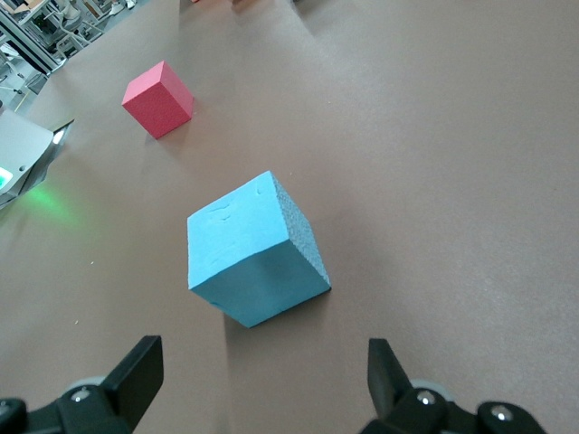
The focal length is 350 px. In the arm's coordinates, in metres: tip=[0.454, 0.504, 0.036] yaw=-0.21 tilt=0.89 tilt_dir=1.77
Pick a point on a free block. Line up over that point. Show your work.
Free block: at (256, 266)
Spot straight below the gripper: (309, 370)
Offset right in the picture ≈ -0.006 m
Offset up in the picture ≈ 0.042 m
Picture right, in the arm's axes = (cos(yaw), sin(yaw)) = (cos(-0.21), sin(-0.21)) = (0.978, -0.208)
Picture up, in the arm's axes = (-sin(yaw), cos(yaw)) = (0.208, 0.978)
Move = offset right × picture right + offset up × picture up = -0.006 × (0.978, -0.208) + 0.042 × (0.208, 0.978) = (0.003, 0.042) m
New position = tip + move = (0.454, 0.504) + (0.003, 0.042) = (0.457, 0.546) m
Distance to move = √(0.003² + 0.042²) = 0.042 m
Lined up to begin with (within 0.02 m)? 0.042 ≥ 0.02, so no
